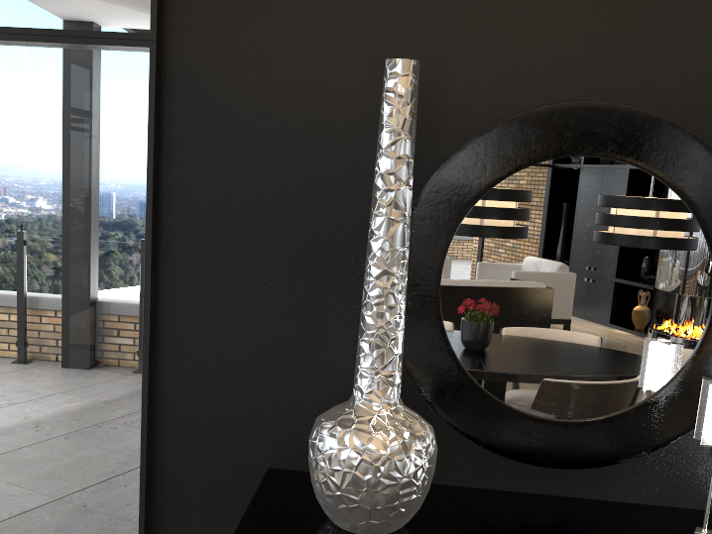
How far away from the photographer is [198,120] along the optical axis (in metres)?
2.63

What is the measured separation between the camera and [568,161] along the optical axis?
2559mm

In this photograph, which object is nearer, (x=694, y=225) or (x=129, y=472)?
(x=694, y=225)

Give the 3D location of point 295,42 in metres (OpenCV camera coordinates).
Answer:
(-0.18, -0.64, 2.60)

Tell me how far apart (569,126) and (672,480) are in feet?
3.61

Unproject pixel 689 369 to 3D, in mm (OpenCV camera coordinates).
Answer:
(968, 299, 2579)

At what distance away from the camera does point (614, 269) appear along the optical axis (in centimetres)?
258

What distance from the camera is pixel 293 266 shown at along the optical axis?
2.66 meters

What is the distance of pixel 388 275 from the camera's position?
2217 mm

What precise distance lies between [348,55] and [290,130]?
0.88 ft

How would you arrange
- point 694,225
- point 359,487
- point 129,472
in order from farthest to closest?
point 129,472 > point 694,225 > point 359,487

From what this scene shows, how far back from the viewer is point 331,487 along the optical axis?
2196mm

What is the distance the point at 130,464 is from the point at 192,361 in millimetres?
405

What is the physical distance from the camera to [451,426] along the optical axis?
2.64 m

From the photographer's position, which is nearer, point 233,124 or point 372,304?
point 372,304

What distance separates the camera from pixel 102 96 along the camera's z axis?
2640mm

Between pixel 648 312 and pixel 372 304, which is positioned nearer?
pixel 372 304

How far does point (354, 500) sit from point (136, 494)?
3.05ft

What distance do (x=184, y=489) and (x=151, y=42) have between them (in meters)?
1.37

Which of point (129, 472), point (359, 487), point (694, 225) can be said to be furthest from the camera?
point (129, 472)

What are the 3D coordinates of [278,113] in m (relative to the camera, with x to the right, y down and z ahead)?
(-0.23, -0.45, 2.62)

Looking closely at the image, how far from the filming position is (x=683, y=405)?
259 cm

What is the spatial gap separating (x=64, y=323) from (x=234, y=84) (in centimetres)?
91
